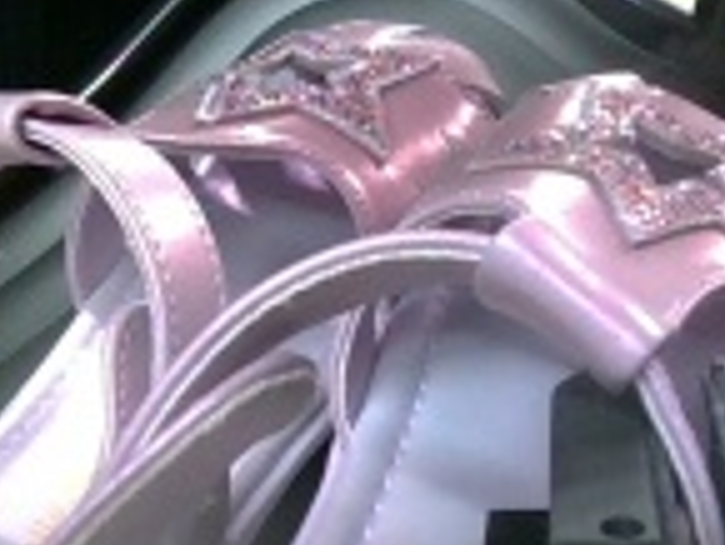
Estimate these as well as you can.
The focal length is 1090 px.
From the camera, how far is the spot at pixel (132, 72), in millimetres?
302 mm
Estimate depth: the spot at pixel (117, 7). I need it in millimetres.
1409 mm
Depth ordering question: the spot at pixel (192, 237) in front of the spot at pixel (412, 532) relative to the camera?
Nope
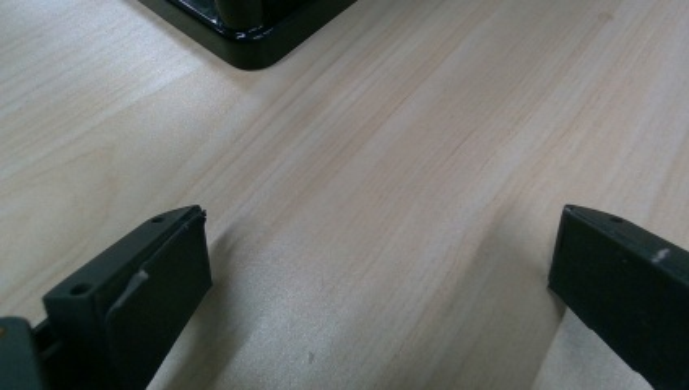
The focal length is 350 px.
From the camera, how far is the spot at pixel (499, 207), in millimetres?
107 mm
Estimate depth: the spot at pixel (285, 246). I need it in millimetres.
101 mm
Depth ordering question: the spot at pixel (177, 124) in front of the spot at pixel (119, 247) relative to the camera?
Nope
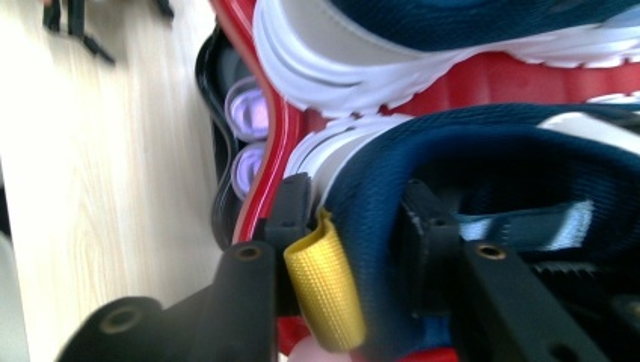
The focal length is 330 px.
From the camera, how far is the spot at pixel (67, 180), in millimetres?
398 mm
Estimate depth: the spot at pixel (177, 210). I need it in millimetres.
440 mm
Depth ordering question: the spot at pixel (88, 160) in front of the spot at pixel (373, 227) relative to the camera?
Nope
